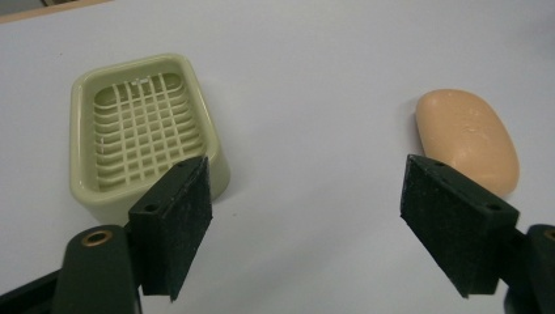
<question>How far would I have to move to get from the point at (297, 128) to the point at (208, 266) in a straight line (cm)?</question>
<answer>That's roughly 11.6 centimeters.</answer>
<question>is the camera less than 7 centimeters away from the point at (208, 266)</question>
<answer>no</answer>
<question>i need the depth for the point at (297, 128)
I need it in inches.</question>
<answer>8.6 inches or so.</answer>
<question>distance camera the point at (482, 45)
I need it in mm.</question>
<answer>I'd say 286 millimeters.</answer>
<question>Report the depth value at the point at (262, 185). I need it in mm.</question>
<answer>190 millimeters.</answer>
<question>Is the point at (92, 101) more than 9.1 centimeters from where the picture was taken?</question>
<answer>yes</answer>
